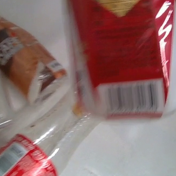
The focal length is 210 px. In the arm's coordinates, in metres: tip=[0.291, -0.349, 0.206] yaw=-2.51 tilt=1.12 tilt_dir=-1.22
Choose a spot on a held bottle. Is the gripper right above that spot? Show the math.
Held bottle: at (125, 46)
Spot straight below the gripper: (27, 167)
Gap right in the image ≈ 0.007 m
Gap up in the image ≈ 0.040 m
Image right, in the arm's axes = (cos(yaw), sin(yaw)) = (cos(-2.51), sin(-2.51)) = (-0.807, -0.590)
Image up, in the arm's axes = (-sin(yaw), cos(yaw)) = (0.590, -0.807)
Move = gap right × image right + gap up × image up = 0.007 × (-0.807, -0.590) + 0.040 × (0.590, -0.807) = (0.018, -0.036) m
Target = tip + move = (0.291, -0.349) + (0.018, -0.036) = (0.309, -0.385) m
Distance to move = √(0.018² + (-0.036)²) = 0.040 m
Lined up (within 0.02 m)? 0.040 ≥ 0.02, so no
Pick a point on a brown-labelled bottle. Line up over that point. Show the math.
Brown-labelled bottle: at (13, 54)
Spot straight below the gripper: (27, 167)
Gap right in the image ≈ -0.034 m
Gap up in the image ≈ 0.111 m
Image right, in the arm's axes = (cos(yaw), sin(yaw)) = (cos(-2.51), sin(-2.51)) = (-0.807, -0.590)
Image up, in the arm's axes = (-sin(yaw), cos(yaw)) = (0.590, -0.807)
Move = gap right × image right + gap up × image up = -0.034 × (-0.807, -0.590) + 0.111 × (0.590, -0.807) = (0.093, -0.070) m
Target = tip + move = (0.291, -0.349) + (0.093, -0.070) = (0.384, -0.419) m
Distance to move = √(0.093² + (-0.070)²) = 0.116 m
Lined up before moving (within 0.02 m)? 0.116 ≥ 0.02, so no
